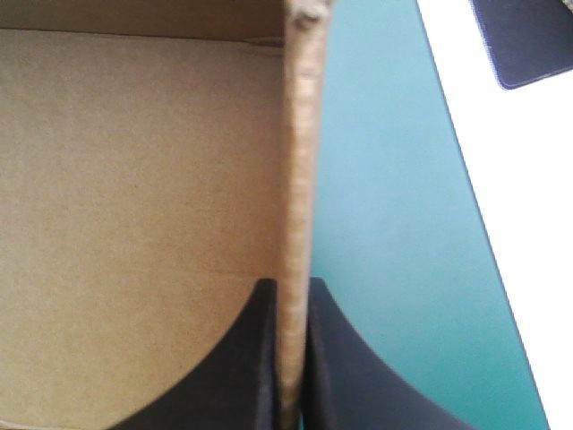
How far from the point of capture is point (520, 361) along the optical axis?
0.881ft

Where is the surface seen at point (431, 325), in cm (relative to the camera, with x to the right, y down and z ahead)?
(8.8, 7.9, 26.8)

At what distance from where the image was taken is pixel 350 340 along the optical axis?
0.087m

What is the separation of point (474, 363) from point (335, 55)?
0.674 feet

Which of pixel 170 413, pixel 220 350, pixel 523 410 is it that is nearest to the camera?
pixel 170 413

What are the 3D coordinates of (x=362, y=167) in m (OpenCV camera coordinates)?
(0.048, -0.016, 0.274)

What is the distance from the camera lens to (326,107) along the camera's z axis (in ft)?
0.901

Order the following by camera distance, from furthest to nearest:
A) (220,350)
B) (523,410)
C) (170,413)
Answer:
(523,410)
(220,350)
(170,413)

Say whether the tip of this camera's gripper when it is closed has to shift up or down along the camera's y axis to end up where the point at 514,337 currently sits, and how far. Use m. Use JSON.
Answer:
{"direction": "down", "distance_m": 0.054}

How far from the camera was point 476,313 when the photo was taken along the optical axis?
0.270 m

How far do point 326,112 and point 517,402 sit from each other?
0.685 ft

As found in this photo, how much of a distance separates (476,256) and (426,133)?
0.082 meters

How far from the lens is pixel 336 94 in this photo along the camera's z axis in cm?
27.6

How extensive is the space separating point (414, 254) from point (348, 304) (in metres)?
0.050

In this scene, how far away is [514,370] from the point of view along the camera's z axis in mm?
268

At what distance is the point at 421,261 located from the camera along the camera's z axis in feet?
0.888

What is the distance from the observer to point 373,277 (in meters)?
0.269

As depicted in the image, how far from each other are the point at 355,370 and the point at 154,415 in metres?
0.034

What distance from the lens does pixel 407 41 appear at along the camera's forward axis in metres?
0.281

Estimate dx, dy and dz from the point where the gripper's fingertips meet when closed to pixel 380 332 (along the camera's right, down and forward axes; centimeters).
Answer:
(5.5, 5.1, 14.4)

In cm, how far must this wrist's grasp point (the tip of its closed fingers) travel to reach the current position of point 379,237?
15.9

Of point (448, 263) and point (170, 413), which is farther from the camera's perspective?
point (448, 263)

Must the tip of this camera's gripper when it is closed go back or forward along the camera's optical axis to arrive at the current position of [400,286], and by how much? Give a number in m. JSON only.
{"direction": "forward", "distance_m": 0.147}

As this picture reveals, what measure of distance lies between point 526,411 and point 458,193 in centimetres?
13.6

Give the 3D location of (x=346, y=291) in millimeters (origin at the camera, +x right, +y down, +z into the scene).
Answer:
(37, 59, 268)

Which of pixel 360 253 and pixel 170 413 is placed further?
pixel 360 253
